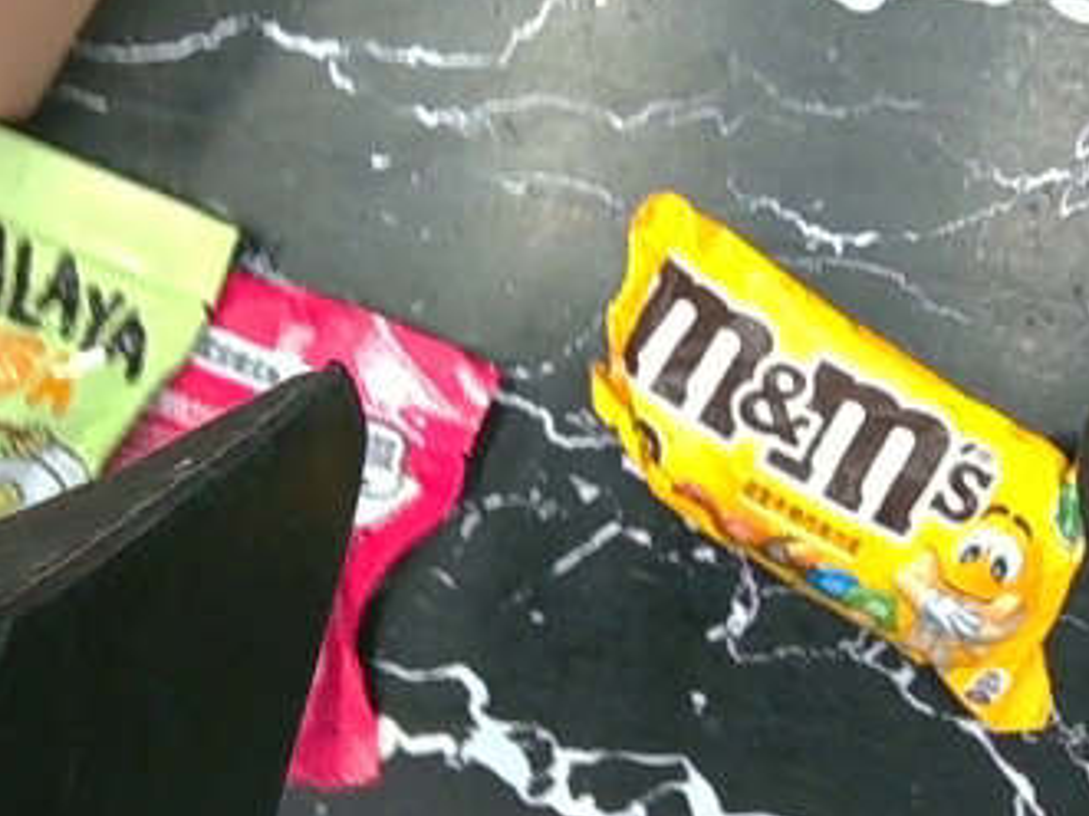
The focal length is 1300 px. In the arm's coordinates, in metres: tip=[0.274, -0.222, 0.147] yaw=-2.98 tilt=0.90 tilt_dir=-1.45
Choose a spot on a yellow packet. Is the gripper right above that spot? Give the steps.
Yellow packet: pixel (801, 442)
Going straight down, the gripper lands at: (697, 364)
Gap right in the image: about 0.021 m
Gap up in the image: about -0.016 m
Image right, in the arm's axes = (cos(yaw), sin(yaw)) = (cos(-2.98), sin(-2.98)) = (-0.987, -0.161)
Image up, in the arm's axes = (-sin(yaw), cos(yaw)) = (0.161, -0.987)
Move = gap right * image right + gap up * image up = 0.021 * (-0.987, -0.161) + (-0.016) * (0.161, -0.987) = (-0.023, 0.012) m
Goal = tip + move = (0.274, -0.222) + (-0.023, 0.012) = (0.251, -0.210) m
Distance to move = sqrt((-0.023)^2 + 0.012^2) = 0.026 m
Lined up (within 0.02 m)? 0.026 >= 0.02, so no
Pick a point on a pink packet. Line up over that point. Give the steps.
Pink packet: pixel (429, 393)
Going straight down, the gripper lands at: (697, 364)
Gap right in the image: about -0.055 m
Gap up in the image: about -0.006 m
Image right, in the arm's axes = (cos(yaw), sin(yaw)) = (cos(-2.98), sin(-2.98)) = (-0.987, -0.161)
Image up, in the arm's axes = (-sin(yaw), cos(yaw)) = (0.161, -0.987)
Move = gap right * image right + gap up * image up = -0.055 * (-0.987, -0.161) + (-0.006) * (0.161, -0.987) = (0.053, 0.015) m
Goal = tip + move = (0.274, -0.222) + (0.053, 0.015) = (0.327, -0.207) m
Distance to move = sqrt(0.053^2 + 0.015^2) = 0.055 m
Lined up before the move (within 0.02 m)? 0.055 >= 0.02, so no
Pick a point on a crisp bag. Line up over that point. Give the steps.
Crisp bag: pixel (18, 294)
Going straight down, the gripper lands at: (697, 364)
Gap right in the image: about -0.140 m
Gap up in the image: about 0.013 m
Image right, in the arm's axes = (cos(yaw), sin(yaw)) = (cos(-2.98), sin(-2.98)) = (-0.987, -0.161)
Image up, in the arm's axes = (-sin(yaw), cos(yaw)) = (0.161, -0.987)
Move = gap right * image right + gap up * image up = -0.140 * (-0.987, -0.161) + 0.013 * (0.161, -0.987) = (0.140, 0.010) m
Goal = tip + move = (0.274, -0.222) + (0.140, 0.010) = (0.414, -0.212) m
Distance to move = sqrt(0.140^2 + 0.010^2) = 0.140 m
Lined up before the move (within 0.02 m)? 0.140 >= 0.02, so no
